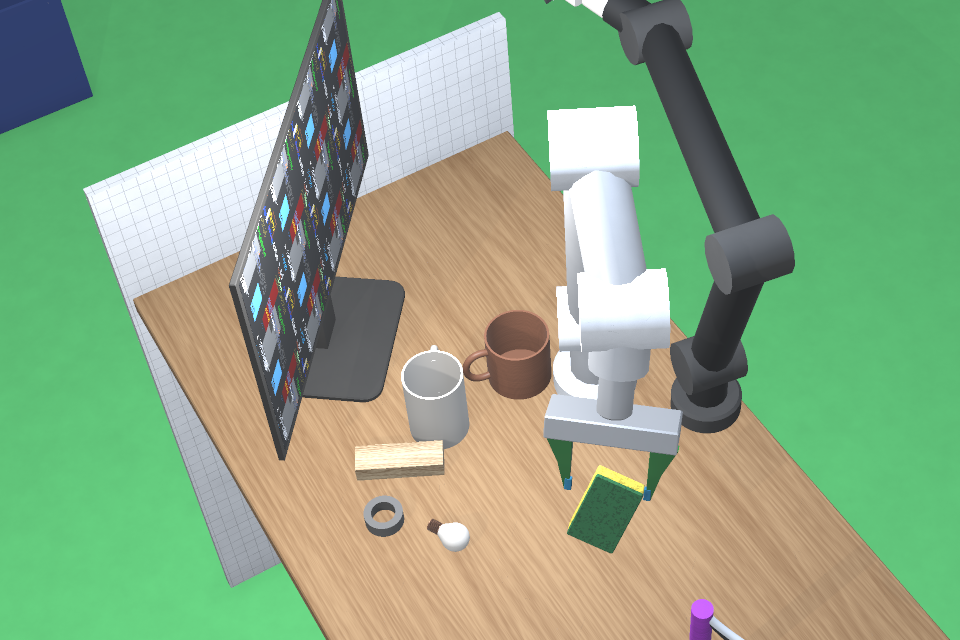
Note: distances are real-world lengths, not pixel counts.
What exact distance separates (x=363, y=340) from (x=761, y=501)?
60.6 cm

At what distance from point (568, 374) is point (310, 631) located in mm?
1002

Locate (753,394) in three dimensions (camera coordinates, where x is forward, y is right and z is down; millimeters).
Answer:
(3242, 547, 149)

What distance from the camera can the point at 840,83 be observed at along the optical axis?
12.465 feet

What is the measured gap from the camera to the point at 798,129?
371.2cm

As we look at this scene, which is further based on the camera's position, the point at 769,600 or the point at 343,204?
the point at 343,204

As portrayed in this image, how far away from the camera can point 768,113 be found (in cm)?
375.2

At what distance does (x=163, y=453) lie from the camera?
3250 millimetres

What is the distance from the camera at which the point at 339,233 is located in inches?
89.74

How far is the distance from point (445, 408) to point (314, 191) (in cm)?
33.3

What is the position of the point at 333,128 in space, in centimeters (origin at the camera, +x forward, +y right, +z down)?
(220.2, -19.9, -26.0)

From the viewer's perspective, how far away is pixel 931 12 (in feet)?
12.915

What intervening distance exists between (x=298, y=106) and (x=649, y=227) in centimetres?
164.5

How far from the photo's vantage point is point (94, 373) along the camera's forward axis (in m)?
3.394

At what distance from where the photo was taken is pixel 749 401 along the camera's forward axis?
3.232 meters

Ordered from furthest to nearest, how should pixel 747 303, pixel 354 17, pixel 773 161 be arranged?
1. pixel 354 17
2. pixel 773 161
3. pixel 747 303

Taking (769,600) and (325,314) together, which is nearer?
(769,600)
